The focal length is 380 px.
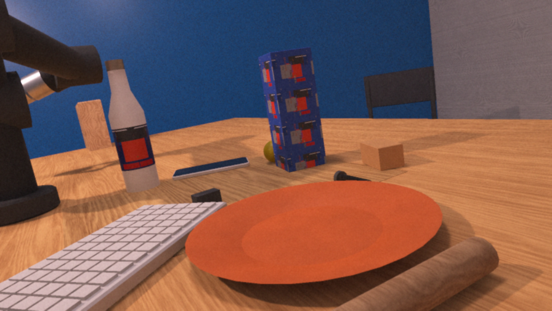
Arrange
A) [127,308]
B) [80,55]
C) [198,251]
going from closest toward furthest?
[127,308] → [198,251] → [80,55]

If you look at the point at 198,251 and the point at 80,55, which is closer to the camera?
the point at 198,251

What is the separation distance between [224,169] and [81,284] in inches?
16.92

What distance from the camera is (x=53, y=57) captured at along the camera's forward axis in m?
0.750

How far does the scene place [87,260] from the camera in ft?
1.159

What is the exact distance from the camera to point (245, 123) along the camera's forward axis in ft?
5.390

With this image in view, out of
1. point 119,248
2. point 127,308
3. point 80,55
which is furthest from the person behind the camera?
point 80,55

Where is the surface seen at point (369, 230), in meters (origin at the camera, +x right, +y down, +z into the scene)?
(0.086, 0.069, 0.345)

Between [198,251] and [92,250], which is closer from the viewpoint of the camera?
[198,251]

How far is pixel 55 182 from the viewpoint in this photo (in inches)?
36.23

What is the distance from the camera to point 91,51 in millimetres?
935

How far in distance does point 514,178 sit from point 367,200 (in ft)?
0.575

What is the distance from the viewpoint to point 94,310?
277 mm

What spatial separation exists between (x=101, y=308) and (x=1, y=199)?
44.7 centimetres

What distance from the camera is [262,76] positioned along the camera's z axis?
65.8cm

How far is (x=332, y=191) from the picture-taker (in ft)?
1.475

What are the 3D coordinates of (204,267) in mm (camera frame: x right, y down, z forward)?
(-56, 87, 294)

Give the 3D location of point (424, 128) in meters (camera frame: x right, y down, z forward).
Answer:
(0.327, -0.061, 0.832)

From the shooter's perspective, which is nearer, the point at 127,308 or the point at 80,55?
the point at 127,308

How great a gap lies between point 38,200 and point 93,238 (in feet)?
0.920

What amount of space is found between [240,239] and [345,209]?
0.119 meters

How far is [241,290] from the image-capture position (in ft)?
0.944

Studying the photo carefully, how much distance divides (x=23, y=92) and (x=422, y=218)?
2.030 ft
